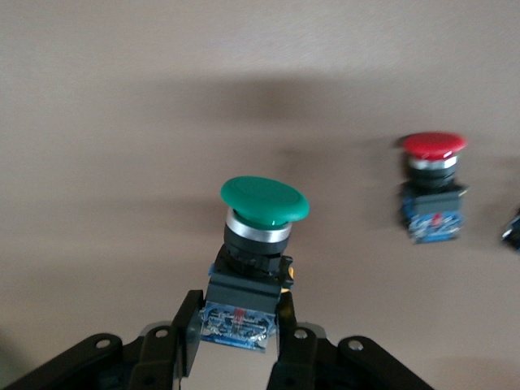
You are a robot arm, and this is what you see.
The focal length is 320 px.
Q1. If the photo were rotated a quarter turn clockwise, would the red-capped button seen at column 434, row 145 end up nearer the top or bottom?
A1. Bottom

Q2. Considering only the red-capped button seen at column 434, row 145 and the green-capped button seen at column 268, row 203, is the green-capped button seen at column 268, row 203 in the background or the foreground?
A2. The foreground

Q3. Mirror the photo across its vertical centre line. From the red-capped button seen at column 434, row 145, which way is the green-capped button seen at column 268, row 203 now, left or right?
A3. Right

